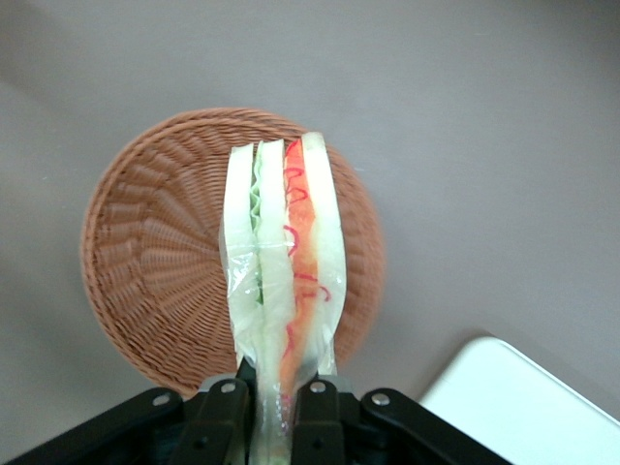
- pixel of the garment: No garment in this image.
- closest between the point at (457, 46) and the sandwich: sandwich
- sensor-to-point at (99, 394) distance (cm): 44
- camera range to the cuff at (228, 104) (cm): Not found.
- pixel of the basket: (145, 262)
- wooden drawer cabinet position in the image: Can't see any wooden drawer cabinet.
